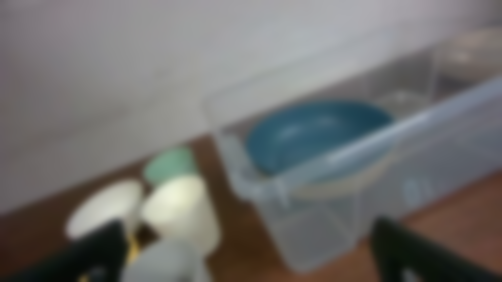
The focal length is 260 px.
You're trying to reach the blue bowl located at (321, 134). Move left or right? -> right
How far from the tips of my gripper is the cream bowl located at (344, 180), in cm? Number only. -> 14.0
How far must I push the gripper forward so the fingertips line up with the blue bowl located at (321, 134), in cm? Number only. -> 31.4
